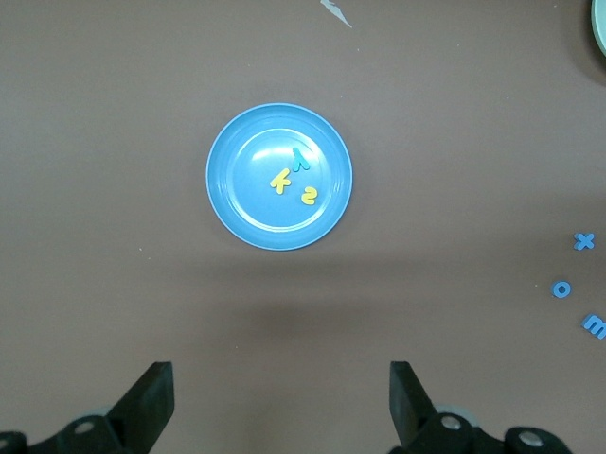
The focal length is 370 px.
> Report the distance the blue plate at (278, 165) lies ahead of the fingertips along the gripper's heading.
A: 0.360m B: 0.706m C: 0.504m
A
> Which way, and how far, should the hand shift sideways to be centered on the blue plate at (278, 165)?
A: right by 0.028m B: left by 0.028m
B
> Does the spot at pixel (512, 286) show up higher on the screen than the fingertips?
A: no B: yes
B
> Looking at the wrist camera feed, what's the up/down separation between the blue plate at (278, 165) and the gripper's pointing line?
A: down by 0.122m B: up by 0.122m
B
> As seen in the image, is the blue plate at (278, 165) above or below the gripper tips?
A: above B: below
A
